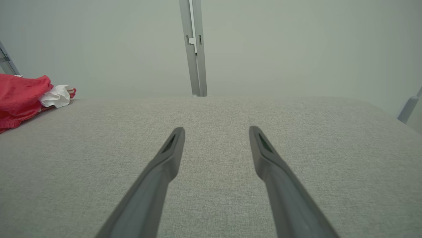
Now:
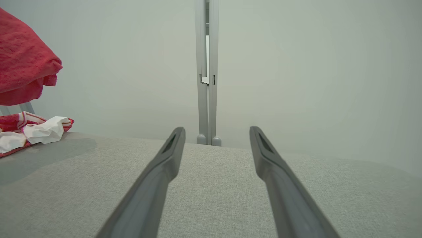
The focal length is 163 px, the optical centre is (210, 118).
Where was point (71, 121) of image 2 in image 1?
[74, 89]
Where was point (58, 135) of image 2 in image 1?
[66, 98]
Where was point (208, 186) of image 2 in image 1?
[201, 116]
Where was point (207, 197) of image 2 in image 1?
[201, 121]
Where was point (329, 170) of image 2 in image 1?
[297, 101]
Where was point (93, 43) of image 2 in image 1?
[78, 13]
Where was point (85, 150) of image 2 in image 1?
[95, 106]
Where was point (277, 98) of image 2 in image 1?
[259, 52]
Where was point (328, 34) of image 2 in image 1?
out of view
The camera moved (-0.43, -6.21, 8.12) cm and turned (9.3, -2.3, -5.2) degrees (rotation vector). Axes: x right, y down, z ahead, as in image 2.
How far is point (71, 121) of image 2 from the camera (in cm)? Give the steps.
Same point in image 1: (74, 89)
Lens distortion: too large to triangulate
Depth: about 52.5 cm
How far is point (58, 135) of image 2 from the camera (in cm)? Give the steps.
Same point in image 1: (66, 98)
Lens distortion: too large to triangulate
Depth: about 42.8 cm
